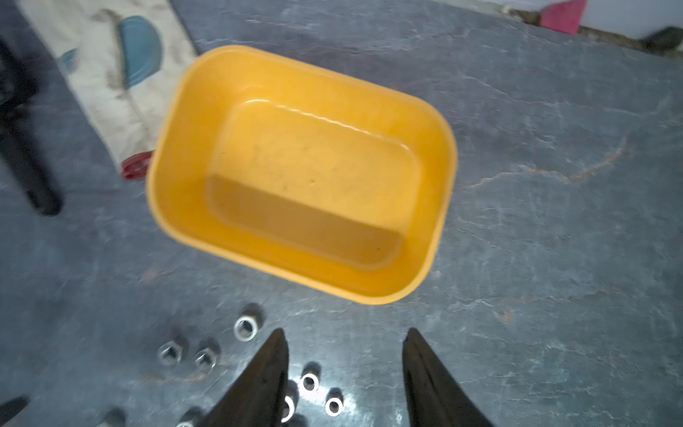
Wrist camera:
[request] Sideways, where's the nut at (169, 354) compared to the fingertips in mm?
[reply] 183 mm left
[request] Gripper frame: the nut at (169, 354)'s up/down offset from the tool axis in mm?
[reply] 152 mm down
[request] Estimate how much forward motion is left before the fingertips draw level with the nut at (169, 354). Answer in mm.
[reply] ~95 mm
